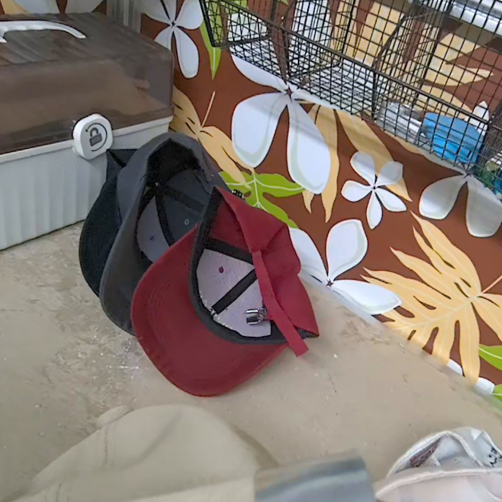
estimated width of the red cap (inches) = 7
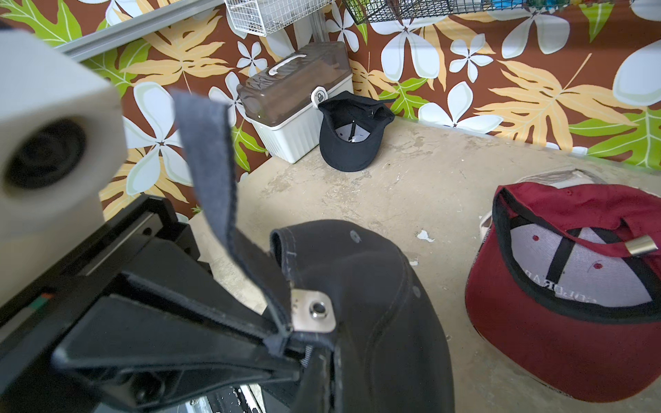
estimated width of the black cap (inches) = 6
